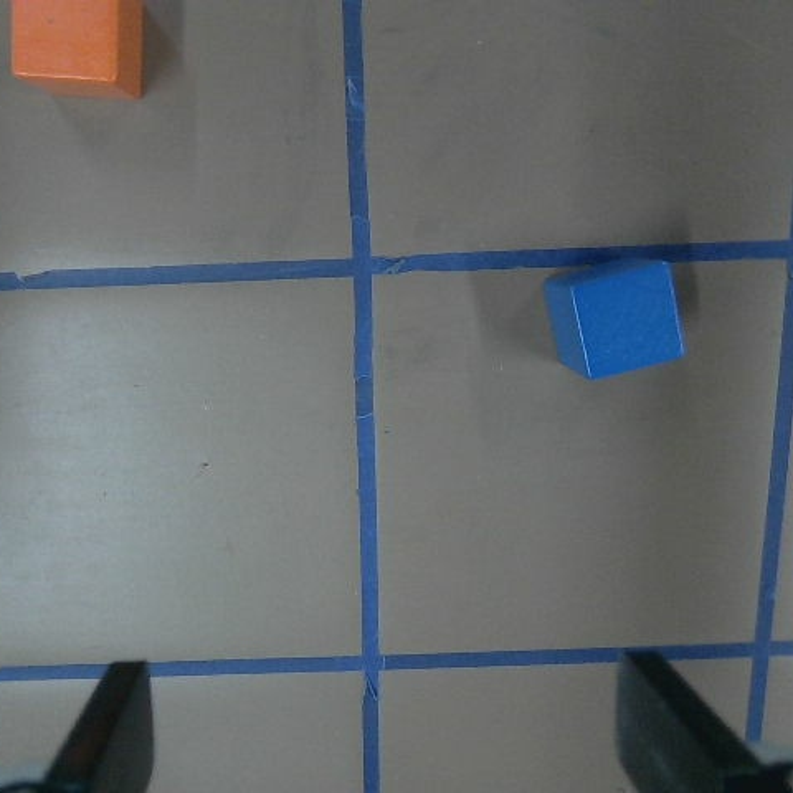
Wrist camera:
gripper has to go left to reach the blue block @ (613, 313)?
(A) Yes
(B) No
B
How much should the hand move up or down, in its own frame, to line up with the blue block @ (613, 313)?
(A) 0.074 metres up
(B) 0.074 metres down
A
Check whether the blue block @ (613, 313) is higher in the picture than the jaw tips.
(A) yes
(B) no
A
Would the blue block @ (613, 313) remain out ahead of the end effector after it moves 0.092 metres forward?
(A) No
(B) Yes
B
